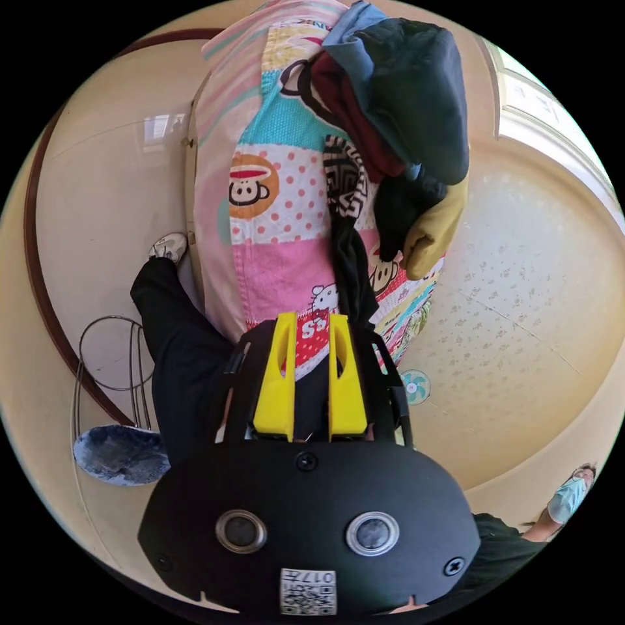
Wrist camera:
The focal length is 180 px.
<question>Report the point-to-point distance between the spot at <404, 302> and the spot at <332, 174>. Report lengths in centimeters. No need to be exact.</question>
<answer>90 cm</answer>
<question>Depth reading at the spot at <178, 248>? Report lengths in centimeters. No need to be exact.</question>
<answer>75 cm</answer>
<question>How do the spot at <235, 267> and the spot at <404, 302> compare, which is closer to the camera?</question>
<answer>the spot at <235, 267></answer>
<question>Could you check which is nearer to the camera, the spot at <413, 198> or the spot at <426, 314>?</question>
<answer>the spot at <413, 198></answer>
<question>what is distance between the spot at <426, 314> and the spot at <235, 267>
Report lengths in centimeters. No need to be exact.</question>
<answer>180 cm</answer>
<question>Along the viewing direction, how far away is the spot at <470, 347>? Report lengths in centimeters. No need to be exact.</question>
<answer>154 cm</answer>
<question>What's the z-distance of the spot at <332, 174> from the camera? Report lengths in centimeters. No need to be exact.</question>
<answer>27 cm</answer>
